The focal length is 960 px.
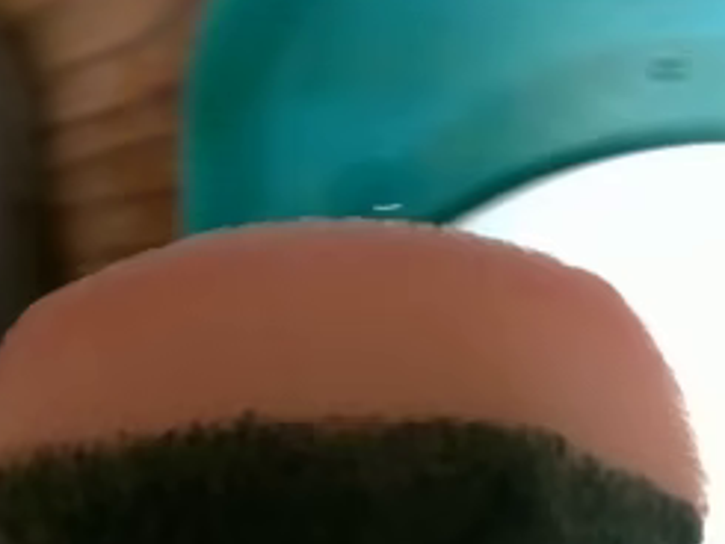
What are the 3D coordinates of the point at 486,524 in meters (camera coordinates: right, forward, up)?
(0.009, 0.066, -0.018)

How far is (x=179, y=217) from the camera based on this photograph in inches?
8.68

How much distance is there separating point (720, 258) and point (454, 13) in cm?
7.5

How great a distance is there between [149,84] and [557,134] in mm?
89

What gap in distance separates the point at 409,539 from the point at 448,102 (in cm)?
15.3

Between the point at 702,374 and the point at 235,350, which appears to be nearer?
the point at 235,350

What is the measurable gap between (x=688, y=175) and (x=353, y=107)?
71mm

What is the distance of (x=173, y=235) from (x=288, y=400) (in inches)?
6.37

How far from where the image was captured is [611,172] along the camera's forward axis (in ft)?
0.675

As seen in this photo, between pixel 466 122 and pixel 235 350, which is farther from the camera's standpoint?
pixel 466 122

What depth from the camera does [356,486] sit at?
63mm

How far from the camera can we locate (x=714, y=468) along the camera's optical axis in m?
0.217

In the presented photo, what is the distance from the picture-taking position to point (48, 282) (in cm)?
22.4

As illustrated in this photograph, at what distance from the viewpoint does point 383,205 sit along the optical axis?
0.214 metres

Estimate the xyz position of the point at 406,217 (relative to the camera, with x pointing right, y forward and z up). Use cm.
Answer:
(0.9, 21.4, 1.2)

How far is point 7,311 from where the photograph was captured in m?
0.226

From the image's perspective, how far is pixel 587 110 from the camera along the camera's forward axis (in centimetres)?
20.5

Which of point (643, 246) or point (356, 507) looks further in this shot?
point (643, 246)

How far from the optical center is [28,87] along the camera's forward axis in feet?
0.706

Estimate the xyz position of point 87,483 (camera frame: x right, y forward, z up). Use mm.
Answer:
(-19, 65, -15)

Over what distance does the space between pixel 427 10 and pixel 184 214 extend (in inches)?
2.57
